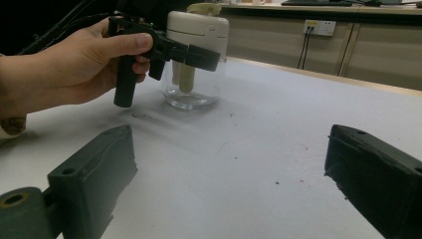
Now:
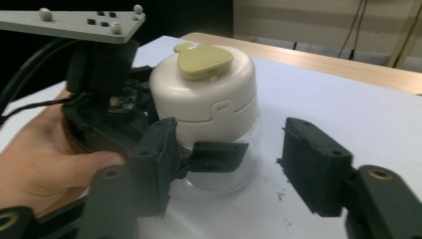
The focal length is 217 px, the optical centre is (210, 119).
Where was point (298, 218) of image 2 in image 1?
[241, 122]
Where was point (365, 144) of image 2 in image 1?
[286, 96]
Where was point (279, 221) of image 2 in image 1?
[229, 124]
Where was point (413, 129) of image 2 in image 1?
[315, 90]
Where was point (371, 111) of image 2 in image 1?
[293, 83]
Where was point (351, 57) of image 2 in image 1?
hidden
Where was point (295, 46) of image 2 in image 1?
hidden
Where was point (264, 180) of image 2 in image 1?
[221, 109]
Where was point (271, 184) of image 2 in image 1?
[225, 110]
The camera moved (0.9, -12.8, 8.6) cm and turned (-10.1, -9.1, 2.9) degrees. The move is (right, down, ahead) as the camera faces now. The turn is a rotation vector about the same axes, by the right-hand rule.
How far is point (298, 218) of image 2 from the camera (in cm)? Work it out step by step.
Match in image 1: (241, 122)
Lens distortion: small
With the camera's turn undone = (241, 122) rotated by (10.1, 9.1, -2.9) degrees = (277, 80)
Shift in y = 80 - 218 = -138 px
Pixels from centre = 80 - 119 = -39 px
Depth = (focal length * move down - pixels from centre * move ahead) / shift = (217 * (-12.8) - (-39) * 8.6) / (-138) = (-2777.6 - (-335.4)) / (-138) = -2442.2 / (-138) = 17.7 cm
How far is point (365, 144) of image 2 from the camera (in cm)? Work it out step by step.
Match in image 1: (286, 96)
Lens distortion: small
With the camera's turn undone = (286, 96) rotated by (10.1, 9.1, -2.9) degrees = (329, 48)
Shift in y = 48 - 144 = -96 px
Pixels from centre = 48 - 119 = -71 px
Depth = (focal length * move down - pixels from centre * move ahead) / shift = (217 * (-12.8) - (-71) * 8.6) / (-96) = (-2777.6 - (-610.6)) / (-96) = -2167 / (-96) = 22.6 cm
